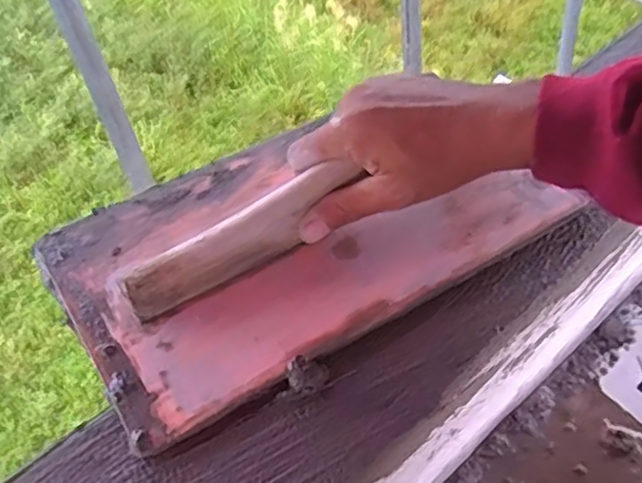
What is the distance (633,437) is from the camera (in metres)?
1.058

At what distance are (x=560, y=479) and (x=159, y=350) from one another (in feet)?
2.860

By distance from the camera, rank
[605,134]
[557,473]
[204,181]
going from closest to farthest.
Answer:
[605,134]
[204,181]
[557,473]

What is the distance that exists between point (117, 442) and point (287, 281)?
0.131 meters

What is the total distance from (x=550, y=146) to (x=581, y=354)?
904 millimetres

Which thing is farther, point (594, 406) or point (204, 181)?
point (594, 406)

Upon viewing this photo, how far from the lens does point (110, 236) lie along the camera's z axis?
413 mm

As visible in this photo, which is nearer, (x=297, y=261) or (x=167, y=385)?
(x=167, y=385)

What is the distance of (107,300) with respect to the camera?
384 millimetres

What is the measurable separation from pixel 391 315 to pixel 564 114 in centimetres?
14.7

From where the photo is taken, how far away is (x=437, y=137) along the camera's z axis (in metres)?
0.357

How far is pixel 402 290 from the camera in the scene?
397 mm

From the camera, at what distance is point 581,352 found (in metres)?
1.149

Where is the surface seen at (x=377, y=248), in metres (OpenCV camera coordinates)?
(0.036, 0.005, 0.409)

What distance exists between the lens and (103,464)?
33.6 centimetres

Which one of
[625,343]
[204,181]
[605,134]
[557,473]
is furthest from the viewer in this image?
[625,343]

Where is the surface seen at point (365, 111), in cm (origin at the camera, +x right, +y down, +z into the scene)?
(2.5, -7.3, 36.2)

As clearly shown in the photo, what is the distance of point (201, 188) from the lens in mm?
441

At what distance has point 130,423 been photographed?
34.1cm

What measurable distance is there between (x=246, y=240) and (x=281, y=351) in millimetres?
68

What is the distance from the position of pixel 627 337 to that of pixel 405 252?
927mm

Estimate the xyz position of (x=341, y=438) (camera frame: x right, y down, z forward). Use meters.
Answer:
(0.011, 0.106, 0.349)

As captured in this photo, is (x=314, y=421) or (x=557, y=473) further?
(x=557, y=473)
